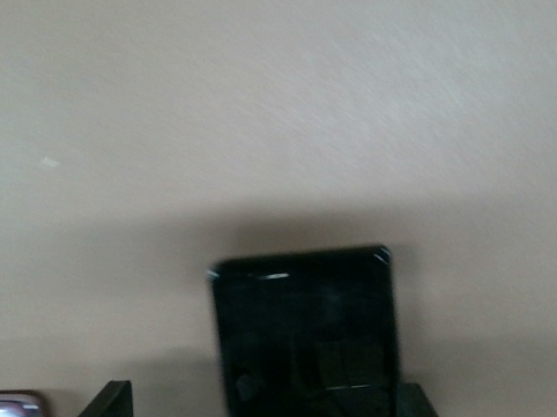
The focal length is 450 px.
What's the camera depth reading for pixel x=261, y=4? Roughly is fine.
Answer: Approx. 171 millimeters
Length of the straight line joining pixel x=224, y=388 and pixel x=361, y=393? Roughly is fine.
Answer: Approx. 54 millimeters
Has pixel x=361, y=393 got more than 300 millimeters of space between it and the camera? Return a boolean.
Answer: False
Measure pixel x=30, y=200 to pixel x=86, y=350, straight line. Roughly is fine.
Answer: Approx. 67 millimeters
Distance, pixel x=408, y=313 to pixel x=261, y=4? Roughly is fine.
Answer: Approx. 132 millimeters
